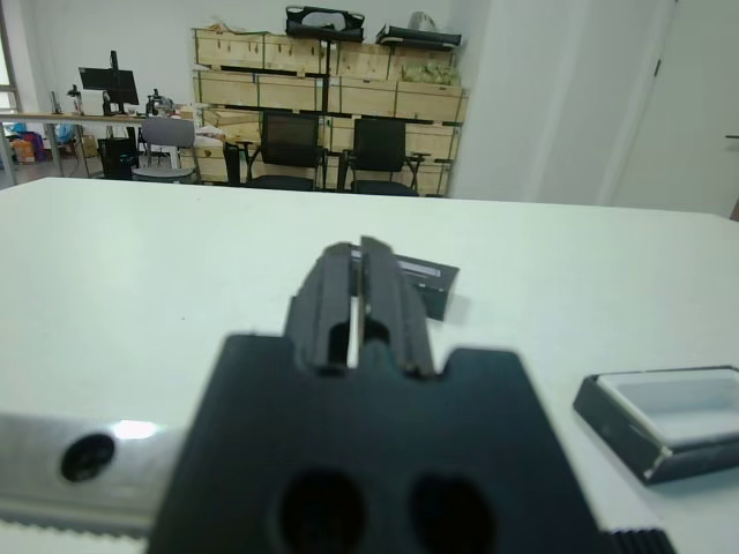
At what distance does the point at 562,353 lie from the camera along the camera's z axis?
233 millimetres

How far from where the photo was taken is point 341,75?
2734mm

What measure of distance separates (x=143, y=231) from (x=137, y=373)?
0.285m

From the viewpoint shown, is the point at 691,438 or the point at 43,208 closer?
the point at 691,438

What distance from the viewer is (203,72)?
107.94 inches

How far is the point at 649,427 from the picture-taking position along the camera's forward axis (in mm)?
146

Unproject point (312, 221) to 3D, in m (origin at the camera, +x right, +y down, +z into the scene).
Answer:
(-0.060, -0.087, 0.506)

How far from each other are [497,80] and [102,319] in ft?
9.523

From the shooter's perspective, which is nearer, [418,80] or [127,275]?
[127,275]

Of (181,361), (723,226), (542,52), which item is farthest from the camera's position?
(542,52)

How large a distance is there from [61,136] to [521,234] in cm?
419.8

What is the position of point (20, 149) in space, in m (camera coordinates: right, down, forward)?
(-3.218, -1.259, 3.195)

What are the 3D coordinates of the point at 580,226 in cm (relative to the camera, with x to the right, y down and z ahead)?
(38.5, -8.9, 57.4)

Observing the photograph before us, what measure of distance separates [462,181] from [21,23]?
13.281 ft

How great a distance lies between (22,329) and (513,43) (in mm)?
3009

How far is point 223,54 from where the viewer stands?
8.909 feet

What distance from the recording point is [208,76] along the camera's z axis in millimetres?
2752

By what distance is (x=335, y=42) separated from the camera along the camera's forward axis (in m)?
2.642

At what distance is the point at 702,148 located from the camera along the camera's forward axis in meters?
2.019

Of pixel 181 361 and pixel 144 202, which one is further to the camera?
pixel 144 202

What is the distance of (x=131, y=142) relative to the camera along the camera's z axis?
2.835m

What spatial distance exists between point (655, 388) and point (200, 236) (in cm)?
43.3

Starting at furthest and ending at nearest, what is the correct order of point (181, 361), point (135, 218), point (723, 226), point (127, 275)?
point (723, 226)
point (135, 218)
point (127, 275)
point (181, 361)
